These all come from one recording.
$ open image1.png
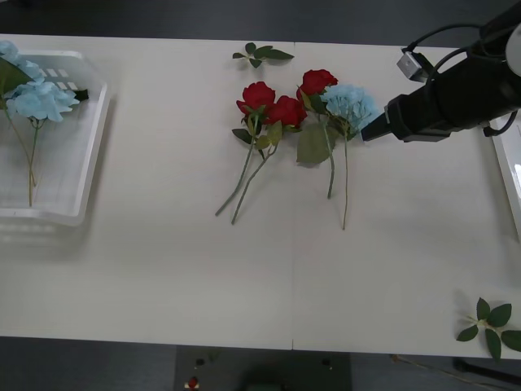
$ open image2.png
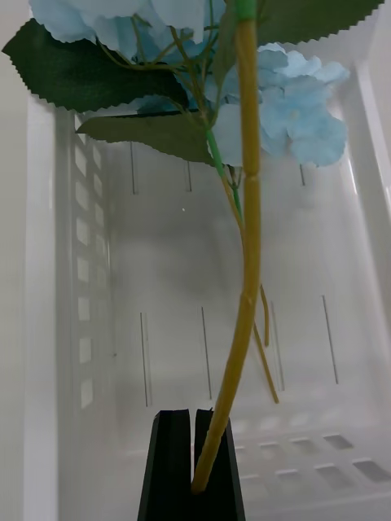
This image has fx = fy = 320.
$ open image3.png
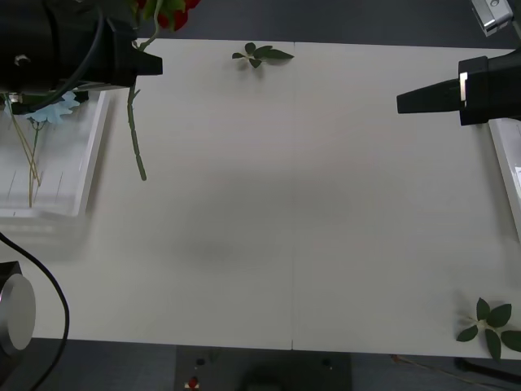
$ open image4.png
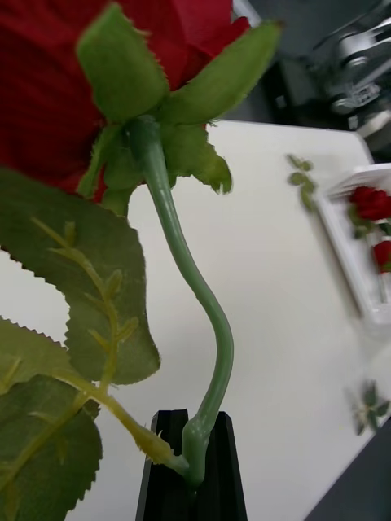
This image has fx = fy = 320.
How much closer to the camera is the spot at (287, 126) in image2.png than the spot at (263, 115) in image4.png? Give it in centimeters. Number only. 193.6
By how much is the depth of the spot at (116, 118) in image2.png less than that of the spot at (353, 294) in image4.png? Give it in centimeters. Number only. 54.9
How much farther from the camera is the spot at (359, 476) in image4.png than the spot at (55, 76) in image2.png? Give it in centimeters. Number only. 151.5
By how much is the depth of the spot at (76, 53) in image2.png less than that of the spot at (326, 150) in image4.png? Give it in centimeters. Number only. 71.0
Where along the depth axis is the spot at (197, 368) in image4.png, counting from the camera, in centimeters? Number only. 47.5
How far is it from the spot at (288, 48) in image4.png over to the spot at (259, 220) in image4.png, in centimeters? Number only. 259.4
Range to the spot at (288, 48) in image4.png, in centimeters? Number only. 255.7
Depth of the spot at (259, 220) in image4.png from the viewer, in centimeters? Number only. 64.5
